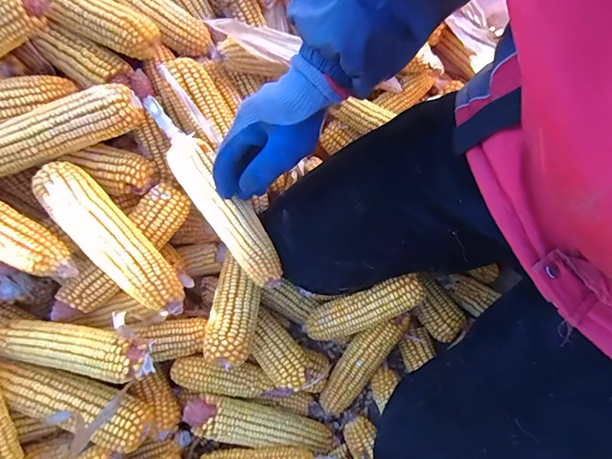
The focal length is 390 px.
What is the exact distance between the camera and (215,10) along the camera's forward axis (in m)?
0.575

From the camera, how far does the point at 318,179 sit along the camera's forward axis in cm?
49.0

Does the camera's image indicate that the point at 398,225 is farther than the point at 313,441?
No

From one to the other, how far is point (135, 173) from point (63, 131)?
83mm

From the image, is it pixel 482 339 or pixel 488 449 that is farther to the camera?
pixel 482 339

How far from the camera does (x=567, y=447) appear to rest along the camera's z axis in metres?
0.335

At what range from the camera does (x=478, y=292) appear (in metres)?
0.580

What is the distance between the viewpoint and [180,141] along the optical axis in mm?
460

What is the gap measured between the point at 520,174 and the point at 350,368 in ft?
1.089

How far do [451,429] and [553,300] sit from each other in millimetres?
156

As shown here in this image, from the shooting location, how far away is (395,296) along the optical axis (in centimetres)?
48.8

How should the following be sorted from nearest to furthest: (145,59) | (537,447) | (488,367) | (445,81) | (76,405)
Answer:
(537,447), (488,367), (76,405), (145,59), (445,81)

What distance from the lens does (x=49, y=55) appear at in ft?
1.587

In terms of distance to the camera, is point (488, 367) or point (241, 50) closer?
point (488, 367)

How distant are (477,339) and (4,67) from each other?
620 mm

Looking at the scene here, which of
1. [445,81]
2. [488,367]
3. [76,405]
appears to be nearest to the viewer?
[488,367]

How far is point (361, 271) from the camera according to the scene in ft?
1.469

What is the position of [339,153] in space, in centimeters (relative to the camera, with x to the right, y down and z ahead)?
(4.2, -9.6, 49.5)

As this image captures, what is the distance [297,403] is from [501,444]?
0.273m

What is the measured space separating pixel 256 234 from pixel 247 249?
2.1 cm

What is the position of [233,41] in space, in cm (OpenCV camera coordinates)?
(-9.2, -23.9, 50.2)

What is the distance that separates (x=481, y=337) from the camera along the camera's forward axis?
0.410 m

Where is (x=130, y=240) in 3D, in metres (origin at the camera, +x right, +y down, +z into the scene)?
(-0.187, 0.011, 0.425)
